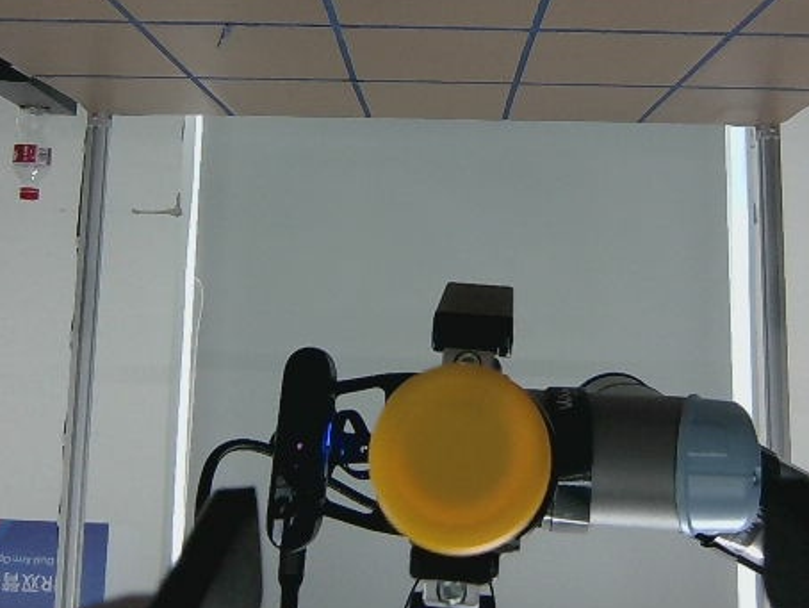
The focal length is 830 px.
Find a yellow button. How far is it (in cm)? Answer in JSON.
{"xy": [460, 439], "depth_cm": 27.8}
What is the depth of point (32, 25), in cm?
100.1
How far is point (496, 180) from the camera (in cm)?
255.3
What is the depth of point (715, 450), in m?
0.46
